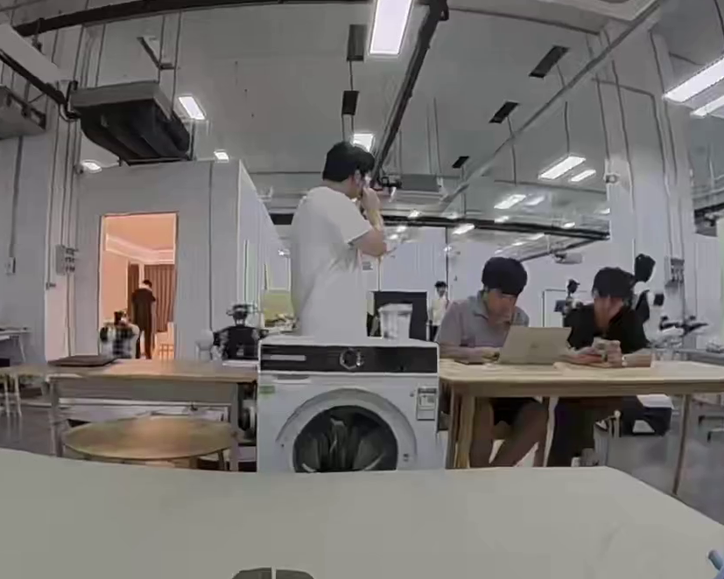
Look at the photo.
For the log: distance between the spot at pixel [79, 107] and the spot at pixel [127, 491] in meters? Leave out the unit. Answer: 5.33
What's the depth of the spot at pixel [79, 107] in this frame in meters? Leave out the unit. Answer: 4.76
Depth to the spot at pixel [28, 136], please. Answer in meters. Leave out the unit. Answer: 5.37
